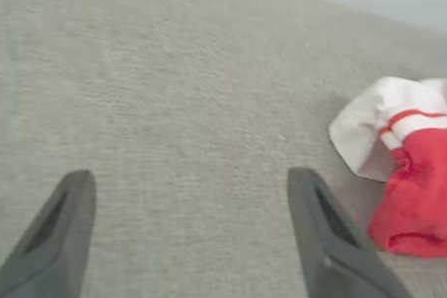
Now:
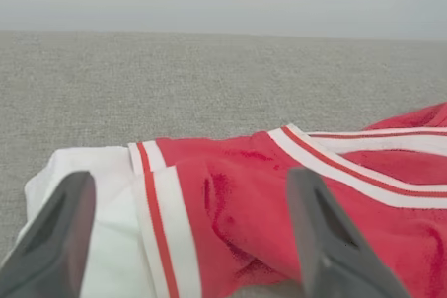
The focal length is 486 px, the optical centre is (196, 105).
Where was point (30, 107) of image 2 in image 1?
out of view
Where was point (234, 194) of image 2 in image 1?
moved
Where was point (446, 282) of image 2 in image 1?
hidden
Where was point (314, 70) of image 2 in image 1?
[208, 3]
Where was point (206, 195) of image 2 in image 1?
moved
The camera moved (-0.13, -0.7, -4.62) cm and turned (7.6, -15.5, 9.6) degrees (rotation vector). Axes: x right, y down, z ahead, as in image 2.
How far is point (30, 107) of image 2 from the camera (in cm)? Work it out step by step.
Same point in image 1: out of view, so can't triangulate
Estimated depth: about 31.0 cm
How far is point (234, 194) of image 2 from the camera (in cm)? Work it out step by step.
Same point in image 1: it moved, so can't triangulate
Estimated depth: about 18.3 cm
